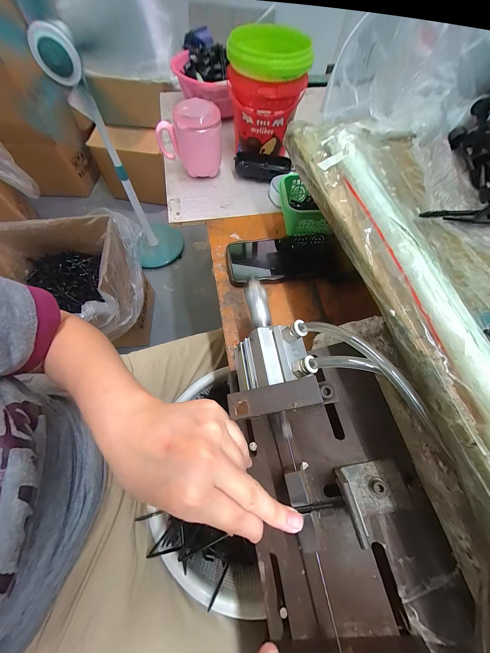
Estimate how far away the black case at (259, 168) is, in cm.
42.9
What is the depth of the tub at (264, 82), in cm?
40.2
